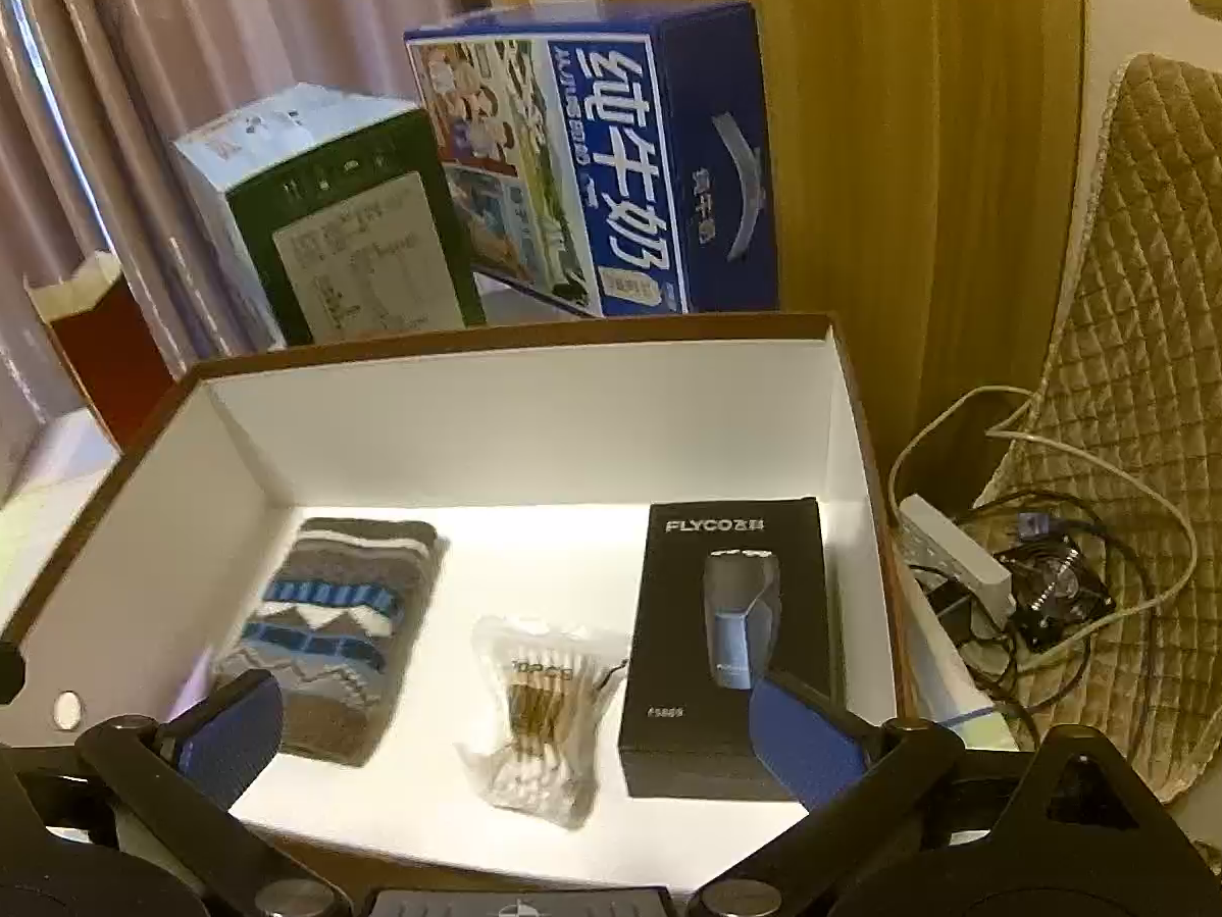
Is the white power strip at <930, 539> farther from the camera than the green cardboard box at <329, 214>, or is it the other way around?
the white power strip
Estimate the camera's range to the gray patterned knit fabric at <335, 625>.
359 millimeters
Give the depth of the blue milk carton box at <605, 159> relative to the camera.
434 millimeters
